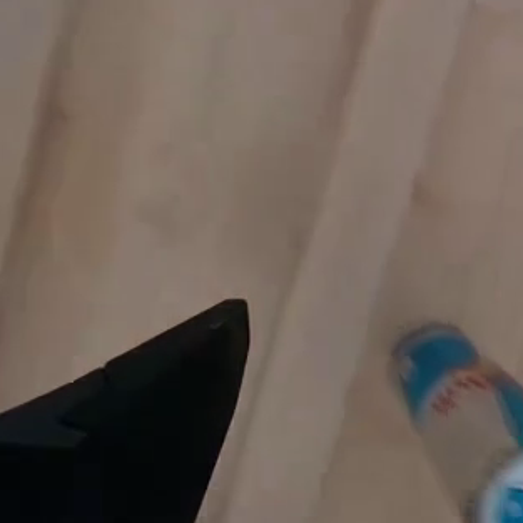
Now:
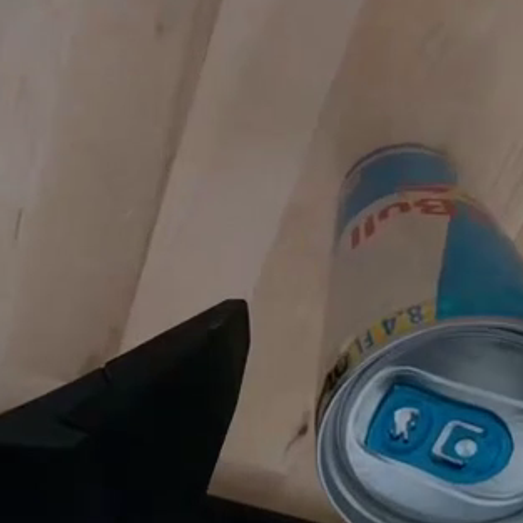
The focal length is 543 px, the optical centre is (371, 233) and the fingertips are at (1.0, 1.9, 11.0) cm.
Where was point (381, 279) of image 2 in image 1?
[478, 435]
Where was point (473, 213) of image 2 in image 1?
[506, 382]
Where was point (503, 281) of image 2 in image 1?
out of view
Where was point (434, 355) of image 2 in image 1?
[521, 471]
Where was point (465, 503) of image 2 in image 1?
out of view
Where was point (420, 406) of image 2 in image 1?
[519, 499]
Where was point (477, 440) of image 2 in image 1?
out of view
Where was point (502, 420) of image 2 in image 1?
out of view
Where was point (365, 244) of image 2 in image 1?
[451, 413]
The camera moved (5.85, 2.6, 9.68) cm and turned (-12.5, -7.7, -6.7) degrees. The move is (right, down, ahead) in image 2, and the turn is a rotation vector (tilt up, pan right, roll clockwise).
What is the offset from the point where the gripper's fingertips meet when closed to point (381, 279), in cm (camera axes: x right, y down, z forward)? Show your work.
In image 1: (478, 435)
Lens distortion: small
Without the rotation = (478, 435) rotated by (12.5, 7.7, 6.7) degrees = (531, 328)
Disparity in x = 531 − 381 = 150 px
Pixels from centre = 531 − 371 = 160 px
Depth = (focal length × move right − pixels from centre × move ahead) / disparity = (543 × 5.85 − 160 × 9.68) / 150 = (3176.55 − 1548.8) / 150 = 1627.75 / 150 = 10.9 cm
Right of the camera = (x − centre x) × depth / focal length = (381 − 371) × 10.9 / 543 = 0.2 cm
Down from the camera = (y − centre y) × depth / focal length = (279 − 233) × 10.9 / 543 = 0.9 cm
From the fingertips = (right, down, depth) − fingertips = (0.2, 0.9, 10.9) − (1.0, 1.9, 11.0) = (-0.8, -1.0, -0.1) cm
Between the fingers? yes
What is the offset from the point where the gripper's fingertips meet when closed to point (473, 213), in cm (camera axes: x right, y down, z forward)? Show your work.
In image 1: (506, 382)
Lens distortion: small
Without the rotation = (506, 382) rotated by (12.5, 7.7, 6.7) degrees = (568, 282)
Disparity in x = 568 − 473 = 95 px
Pixels from centre = 568 − 371 = 197 px
Depth = (focal length × move right − pixels from centre × move ahead) / disparity = (543 × 5.85 − 197 × 9.68) / 95 = (3176.55 − 1906.96) / 95 = 1269.59 / 95 = 13.4 cm
Right of the camera = (x − centre x) × depth / focal length = (473 − 371) × 13.4 / 543 = 2.5 cm
Down from the camera = (y − centre y) × depth / focal length = (213 − 233) × 13.4 / 543 = -0.5 cm
From the fingertips = (right, down, depth) − fingertips = (2.5, -0.5, 13.4) − (1.0, 1.9, 11.0) = (1.5, -2.4, 2.4) cm
Between the fingers? no
